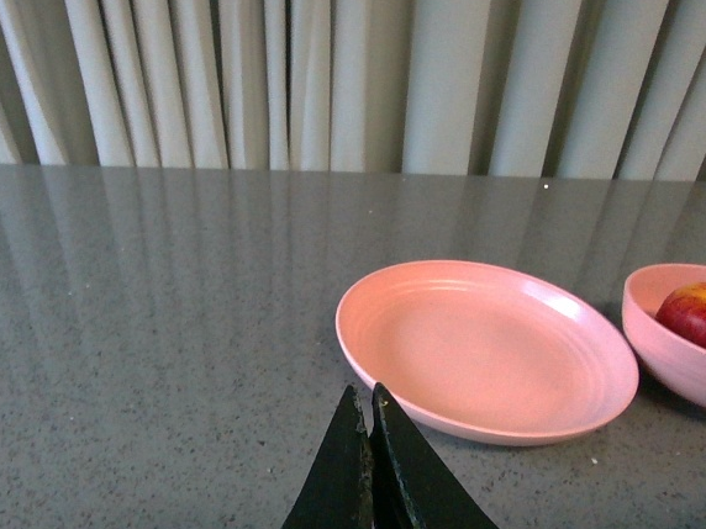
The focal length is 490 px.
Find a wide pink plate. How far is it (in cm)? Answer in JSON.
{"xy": [490, 354], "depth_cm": 35.1}
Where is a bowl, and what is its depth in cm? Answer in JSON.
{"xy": [672, 356], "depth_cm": 28.7}
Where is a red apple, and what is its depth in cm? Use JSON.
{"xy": [683, 311], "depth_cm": 31.5}
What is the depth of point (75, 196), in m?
0.628
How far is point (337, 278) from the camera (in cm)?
45.6
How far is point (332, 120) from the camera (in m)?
0.693
